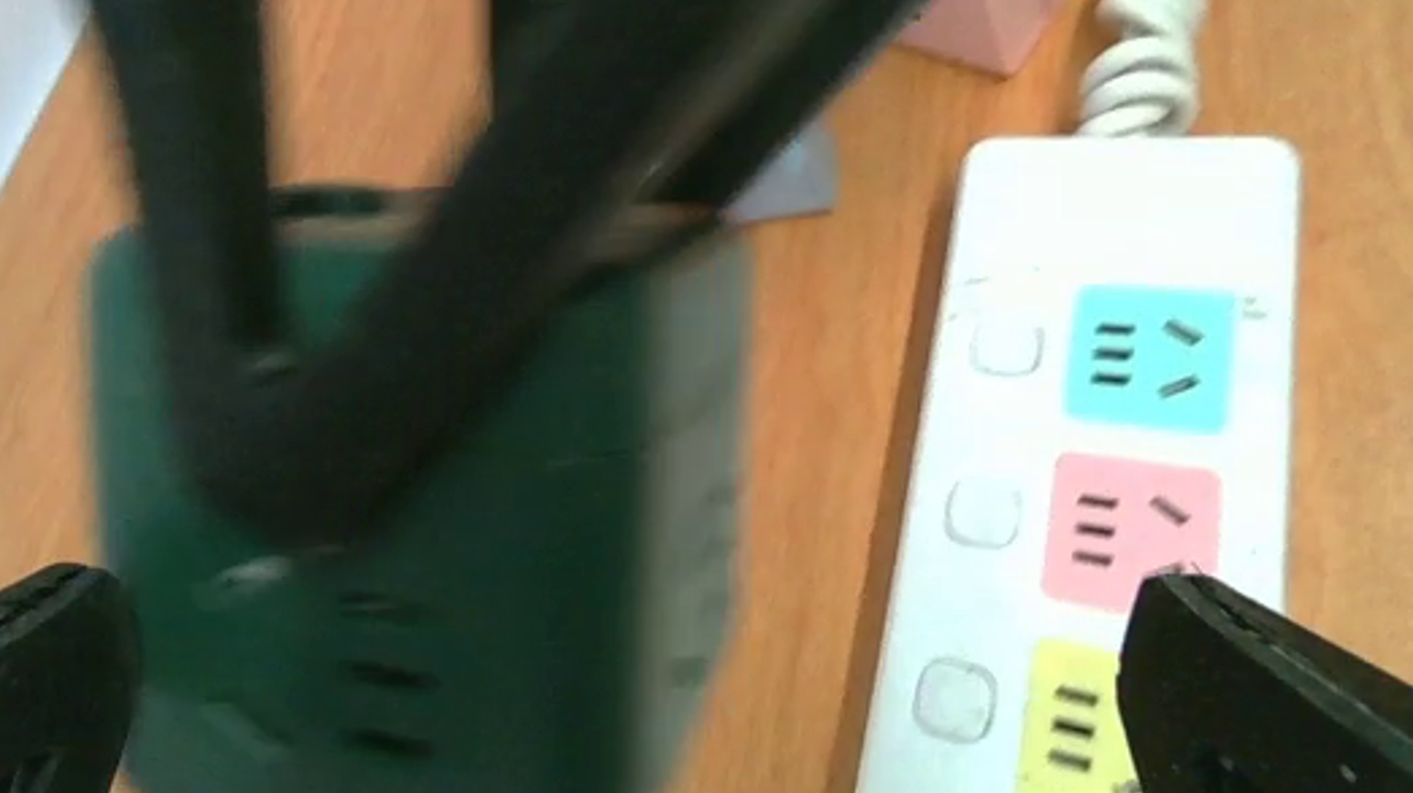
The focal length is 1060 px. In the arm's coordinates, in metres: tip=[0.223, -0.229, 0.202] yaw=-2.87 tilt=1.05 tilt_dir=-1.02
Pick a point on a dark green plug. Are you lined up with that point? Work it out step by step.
Dark green plug: at (456, 696)
Spot straight below the gripper: (626, 629)
Error right in the image ≈ -0.009 m
Error up in the image ≈ -0.007 m
Image right, in the arm's axes = (cos(yaw), sin(yaw)) = (cos(-2.87), sin(-2.87)) = (-0.963, -0.268)
Image up, in the arm's axes = (-sin(yaw), cos(yaw)) = (0.268, -0.963)
Move = error right × image right + error up × image up = -0.009 × (-0.963, -0.268) + (-0.007) × (0.268, -0.963) = (0.007, 0.009) m
Target = tip + move = (0.223, -0.229) + (0.007, 0.009) = (0.230, -0.220) m
Length of the move = √(0.007² + 0.009²) = 0.011 m
Lined up (within 0.02 m)? 0.011 < 0.02, so yes
